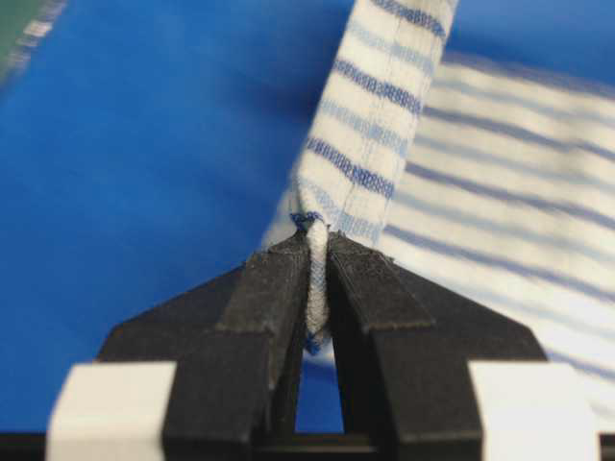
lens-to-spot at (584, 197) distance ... 0.215 m.
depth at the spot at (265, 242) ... 0.225 m.
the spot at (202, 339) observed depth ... 0.080 m.
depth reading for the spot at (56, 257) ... 0.233 m.
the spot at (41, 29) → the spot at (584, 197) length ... 0.237 m.
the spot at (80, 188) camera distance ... 0.242 m.
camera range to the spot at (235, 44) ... 0.258 m.
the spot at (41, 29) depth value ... 0.273 m.
